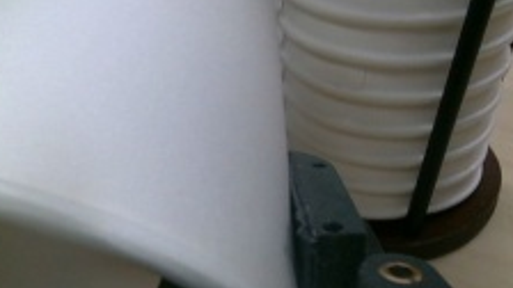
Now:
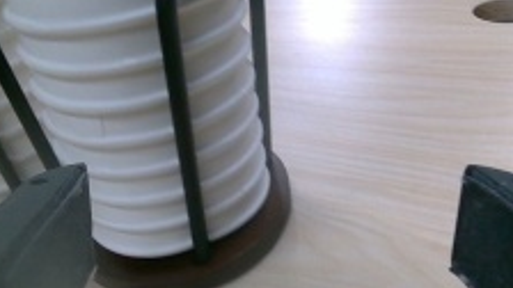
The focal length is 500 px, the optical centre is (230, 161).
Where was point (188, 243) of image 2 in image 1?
[403, 212]
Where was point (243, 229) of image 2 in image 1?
[456, 209]
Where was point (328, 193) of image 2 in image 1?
out of view
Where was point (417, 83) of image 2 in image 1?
out of view
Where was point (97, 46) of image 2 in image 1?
out of view
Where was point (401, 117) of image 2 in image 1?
out of view
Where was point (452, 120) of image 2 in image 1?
out of view
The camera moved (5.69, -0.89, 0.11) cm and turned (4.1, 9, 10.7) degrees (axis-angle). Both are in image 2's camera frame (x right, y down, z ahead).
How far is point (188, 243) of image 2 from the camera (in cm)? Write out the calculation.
Same point in image 1: (403, 212)
Lens distortion: small
Corrected for the turn = (403, 212) rotated by (-4.1, -9, -10.7) degrees = (330, 221)
Shift in x = 330 - 188 = 142 px
Pixels from centre = 330 - 230 = 100 px
Depth = (focal length * move right - pixels from centre * move ahead) / shift = (500 * 5.69 - 100 * 0.11) / 142 = (2845 - 11) / 142 = 2834 / 142 = 20.0 cm
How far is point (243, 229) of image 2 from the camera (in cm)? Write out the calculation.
Same point in image 1: (456, 209)
Lens distortion: small
Corrected for the turn = (456, 209) rotated by (-4.1, -9, -10.7) degrees = (376, 208)
Shift in x = 376 - 243 = 133 px
Pixels from centre = 376 - 230 = 146 px
Depth = (focal length * move right - pixels from centre * move ahead) / shift = (500 * 5.69 - 146 * 0.11) / 133 = (2845 - 16.06) / 133 = 2828.94 / 133 = 21.3 cm
